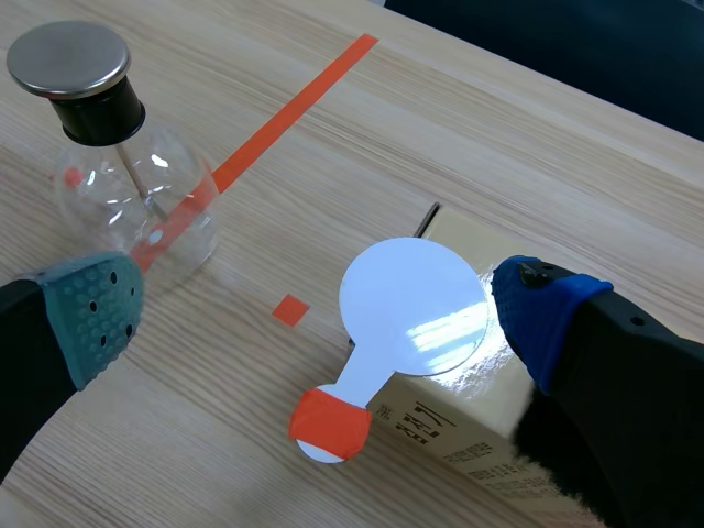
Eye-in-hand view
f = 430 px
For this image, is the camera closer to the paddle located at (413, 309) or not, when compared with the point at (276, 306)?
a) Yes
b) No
a
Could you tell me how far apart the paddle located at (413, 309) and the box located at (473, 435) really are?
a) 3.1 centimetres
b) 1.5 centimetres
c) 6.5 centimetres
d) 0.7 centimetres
c
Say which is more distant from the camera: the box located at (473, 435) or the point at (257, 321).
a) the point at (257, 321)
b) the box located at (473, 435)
a
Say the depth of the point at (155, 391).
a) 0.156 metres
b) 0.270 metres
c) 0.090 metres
b
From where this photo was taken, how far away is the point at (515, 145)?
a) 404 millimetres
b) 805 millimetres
a
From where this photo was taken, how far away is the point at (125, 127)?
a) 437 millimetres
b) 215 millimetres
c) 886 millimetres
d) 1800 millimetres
b
